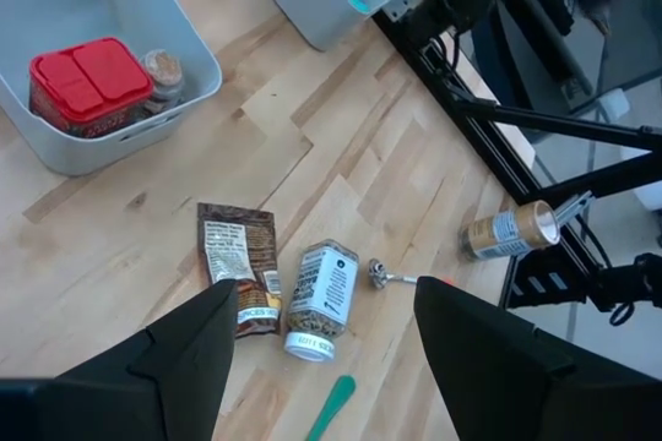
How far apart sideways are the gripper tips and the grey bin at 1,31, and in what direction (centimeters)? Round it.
left by 24 cm
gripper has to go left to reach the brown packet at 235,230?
yep
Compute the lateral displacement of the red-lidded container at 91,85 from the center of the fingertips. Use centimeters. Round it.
left by 14 cm
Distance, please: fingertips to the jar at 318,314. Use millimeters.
about 246 mm
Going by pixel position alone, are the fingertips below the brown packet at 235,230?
yep
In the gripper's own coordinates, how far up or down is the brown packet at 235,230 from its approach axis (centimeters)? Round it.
down by 8 cm
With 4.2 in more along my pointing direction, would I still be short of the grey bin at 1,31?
yep
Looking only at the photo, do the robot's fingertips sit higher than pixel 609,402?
yep
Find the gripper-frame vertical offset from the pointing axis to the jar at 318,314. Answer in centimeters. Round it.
down by 14 cm
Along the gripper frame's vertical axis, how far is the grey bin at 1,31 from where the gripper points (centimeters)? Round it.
up by 9 cm
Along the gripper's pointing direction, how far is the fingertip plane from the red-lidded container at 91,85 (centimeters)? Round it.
about 17 cm
